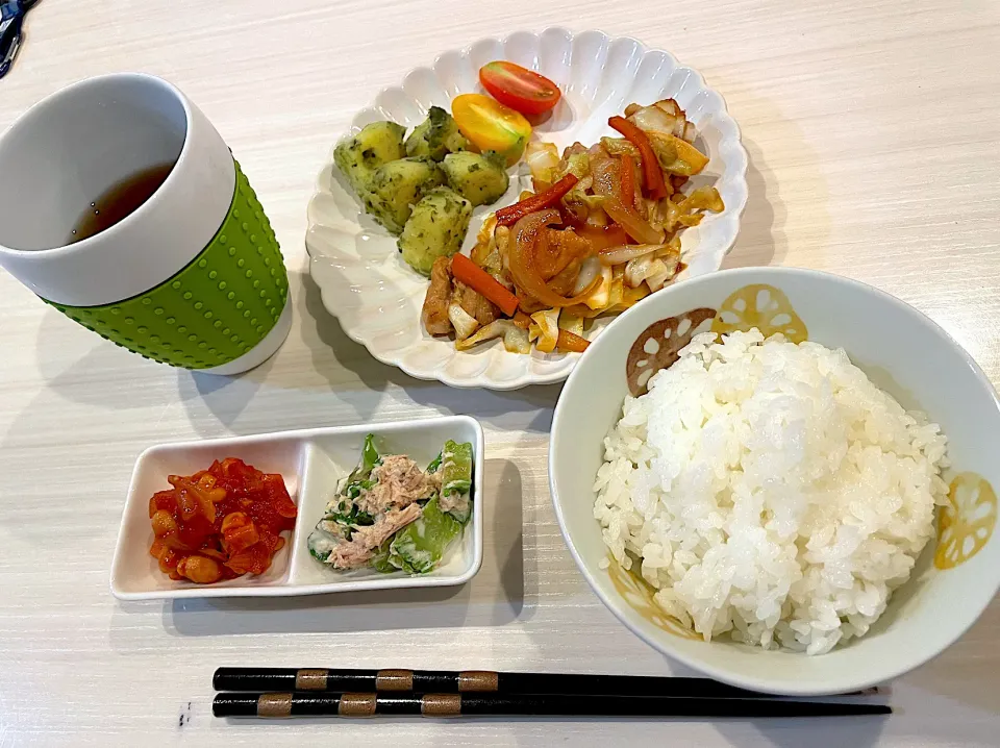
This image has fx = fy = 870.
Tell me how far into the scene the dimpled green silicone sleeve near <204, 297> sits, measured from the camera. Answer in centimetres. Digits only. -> 31.3
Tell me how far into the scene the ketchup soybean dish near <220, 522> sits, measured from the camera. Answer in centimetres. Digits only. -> 31.1
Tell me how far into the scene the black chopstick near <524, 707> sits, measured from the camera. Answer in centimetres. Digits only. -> 28.4
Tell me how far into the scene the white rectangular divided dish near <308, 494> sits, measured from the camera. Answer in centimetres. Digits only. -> 32.1
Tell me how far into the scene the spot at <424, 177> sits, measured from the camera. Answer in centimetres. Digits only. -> 37.9
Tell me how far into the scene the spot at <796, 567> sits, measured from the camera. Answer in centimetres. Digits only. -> 25.3
